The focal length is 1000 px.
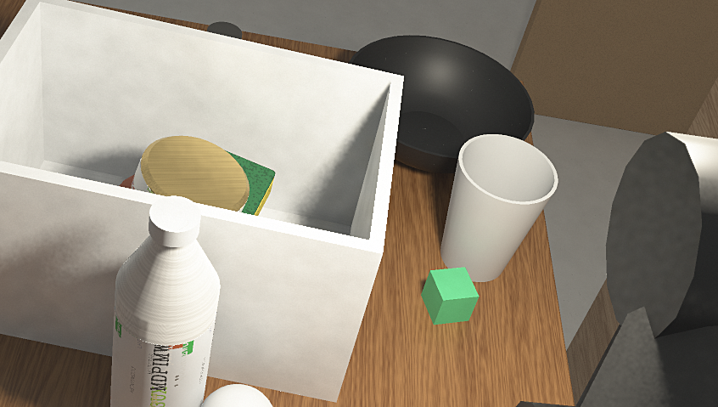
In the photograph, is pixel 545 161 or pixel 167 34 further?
pixel 545 161

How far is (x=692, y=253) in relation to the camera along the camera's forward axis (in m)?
0.366

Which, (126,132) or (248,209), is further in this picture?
(126,132)

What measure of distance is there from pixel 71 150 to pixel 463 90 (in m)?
0.411

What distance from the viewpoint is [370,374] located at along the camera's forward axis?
793mm

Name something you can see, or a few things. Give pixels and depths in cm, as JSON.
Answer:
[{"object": "bowl", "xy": [447, 98], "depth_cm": 105.5}, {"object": "cube", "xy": [449, 296], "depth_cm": 82.5}, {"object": "bottle", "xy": [165, 313], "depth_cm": 60.5}, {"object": "cup", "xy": [488, 217], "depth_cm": 82.2}]

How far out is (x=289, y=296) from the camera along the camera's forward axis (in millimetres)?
690

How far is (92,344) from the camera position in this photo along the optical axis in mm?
750

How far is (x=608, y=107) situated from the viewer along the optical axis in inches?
94.62

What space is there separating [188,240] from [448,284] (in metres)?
0.306

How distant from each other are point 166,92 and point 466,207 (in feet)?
0.873

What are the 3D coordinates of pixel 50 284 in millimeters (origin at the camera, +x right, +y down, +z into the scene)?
(-219, 57, 707)

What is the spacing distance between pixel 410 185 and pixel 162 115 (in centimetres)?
25.5

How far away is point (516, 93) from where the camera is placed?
3.342ft

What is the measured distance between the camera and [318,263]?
665 mm

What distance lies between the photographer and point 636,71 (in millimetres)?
2329

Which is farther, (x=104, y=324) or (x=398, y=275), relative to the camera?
(x=398, y=275)

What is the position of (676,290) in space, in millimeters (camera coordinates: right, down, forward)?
(120, 33, 375)
